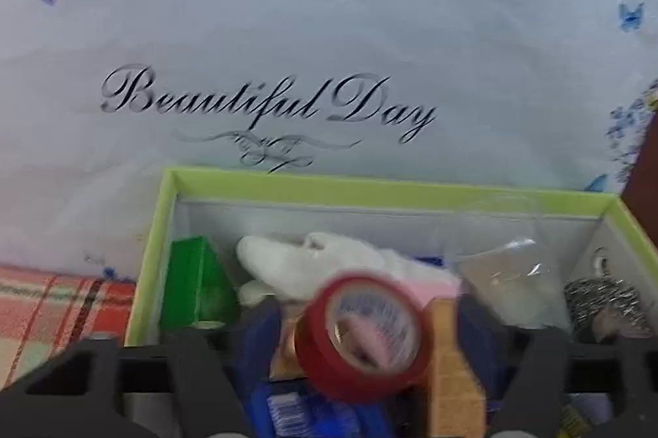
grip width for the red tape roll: 4.2 cm
